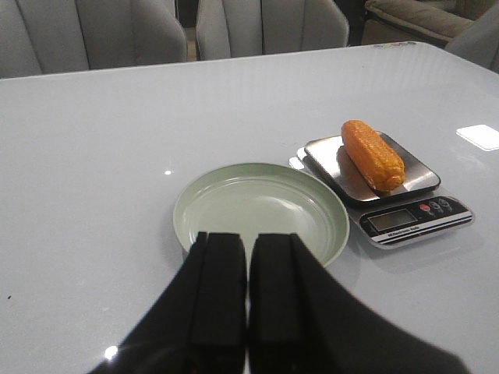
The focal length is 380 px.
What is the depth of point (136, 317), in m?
0.356
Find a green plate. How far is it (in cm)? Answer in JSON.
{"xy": [248, 200], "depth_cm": 48.3}
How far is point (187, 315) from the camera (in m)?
0.078
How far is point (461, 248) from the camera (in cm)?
44.2
